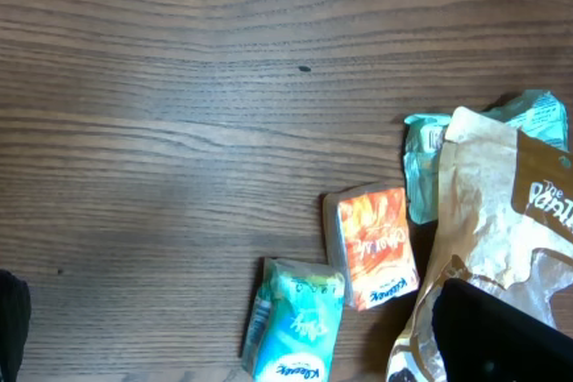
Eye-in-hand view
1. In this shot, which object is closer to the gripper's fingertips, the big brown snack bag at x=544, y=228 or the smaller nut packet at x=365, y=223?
The smaller nut packet
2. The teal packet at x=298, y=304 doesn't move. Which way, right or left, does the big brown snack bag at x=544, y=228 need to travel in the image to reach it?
Left
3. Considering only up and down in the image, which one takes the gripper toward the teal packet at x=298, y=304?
Down
